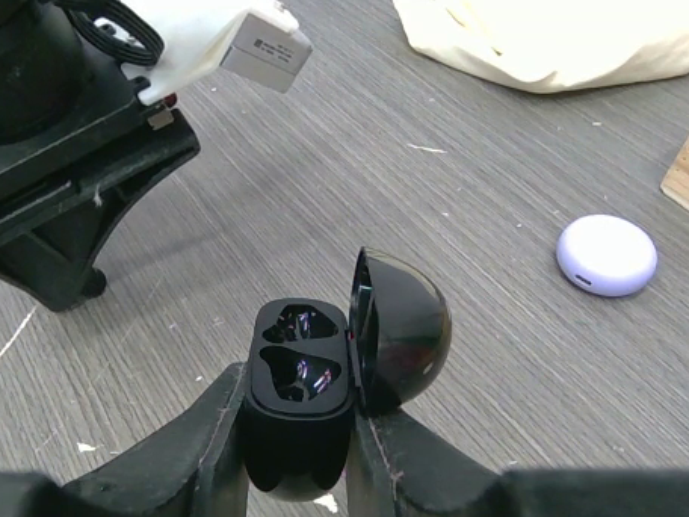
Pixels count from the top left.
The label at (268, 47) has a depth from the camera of 0.240 meters.
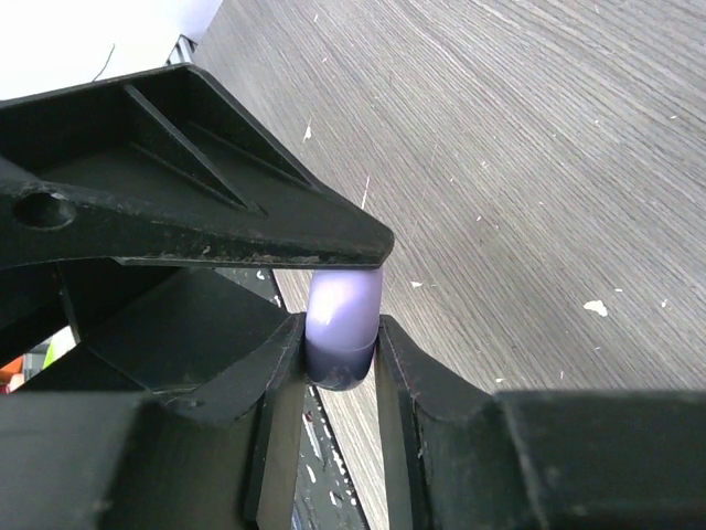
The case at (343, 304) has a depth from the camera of 0.113 meters.
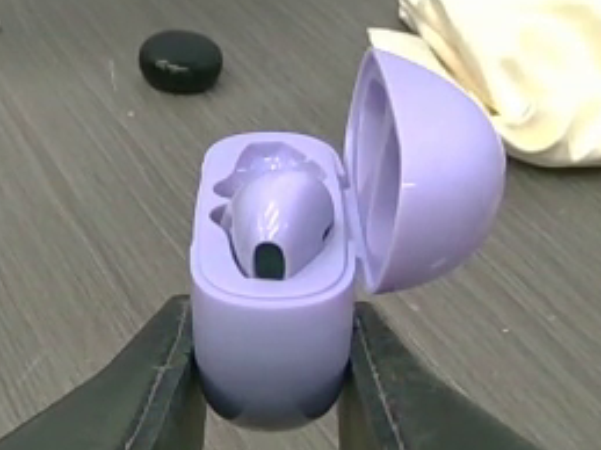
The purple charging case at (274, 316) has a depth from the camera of 0.104 meters.
